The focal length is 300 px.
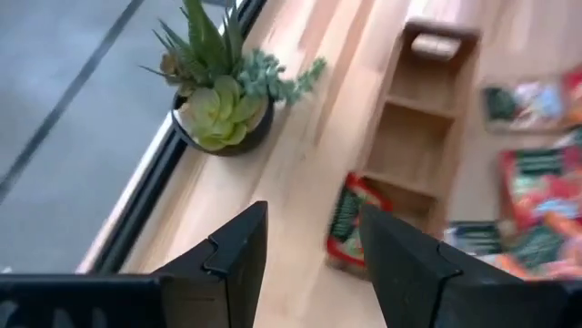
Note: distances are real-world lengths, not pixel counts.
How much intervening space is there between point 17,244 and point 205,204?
147.5 centimetres

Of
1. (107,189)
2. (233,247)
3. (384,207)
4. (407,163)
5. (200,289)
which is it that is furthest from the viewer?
(107,189)

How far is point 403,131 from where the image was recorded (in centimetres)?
29.3

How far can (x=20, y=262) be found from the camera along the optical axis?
122.2cm

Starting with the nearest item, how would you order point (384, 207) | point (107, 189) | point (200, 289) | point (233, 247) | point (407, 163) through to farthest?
point (200, 289) < point (233, 247) < point (384, 207) < point (407, 163) < point (107, 189)

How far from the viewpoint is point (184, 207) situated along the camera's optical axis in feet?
1.01

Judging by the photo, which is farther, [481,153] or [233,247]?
[481,153]

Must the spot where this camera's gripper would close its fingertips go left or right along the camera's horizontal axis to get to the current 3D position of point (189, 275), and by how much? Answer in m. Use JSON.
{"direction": "left", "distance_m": 0.030}

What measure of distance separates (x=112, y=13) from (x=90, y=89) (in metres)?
0.53

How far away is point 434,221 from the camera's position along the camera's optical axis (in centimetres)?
23.1

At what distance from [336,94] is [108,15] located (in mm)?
1944

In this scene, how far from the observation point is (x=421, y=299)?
0.07m

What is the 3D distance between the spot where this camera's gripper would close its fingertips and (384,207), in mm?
170

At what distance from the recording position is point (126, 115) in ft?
4.66

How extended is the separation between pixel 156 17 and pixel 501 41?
179.0 cm

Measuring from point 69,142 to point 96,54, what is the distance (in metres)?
0.54

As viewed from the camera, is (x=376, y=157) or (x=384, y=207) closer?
(x=384, y=207)

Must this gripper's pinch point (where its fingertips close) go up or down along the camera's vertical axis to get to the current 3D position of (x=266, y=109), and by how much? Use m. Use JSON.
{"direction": "up", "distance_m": 0.072}

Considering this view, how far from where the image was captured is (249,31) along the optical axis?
1.254ft

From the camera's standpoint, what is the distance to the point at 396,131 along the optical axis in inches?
11.64

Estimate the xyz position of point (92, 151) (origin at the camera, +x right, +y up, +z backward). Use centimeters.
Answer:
(-94.4, 7.0, -137.2)

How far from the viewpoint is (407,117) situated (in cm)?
27.6

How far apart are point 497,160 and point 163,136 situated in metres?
0.35

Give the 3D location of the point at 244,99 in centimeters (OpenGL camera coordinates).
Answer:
(-4.3, 5.9, -26.2)

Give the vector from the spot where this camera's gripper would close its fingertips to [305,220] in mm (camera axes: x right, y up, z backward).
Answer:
(2, -34, -178)

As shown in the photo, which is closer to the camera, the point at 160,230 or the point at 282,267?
the point at 282,267

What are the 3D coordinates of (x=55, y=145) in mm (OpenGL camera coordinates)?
(-1155, 103, -1412)
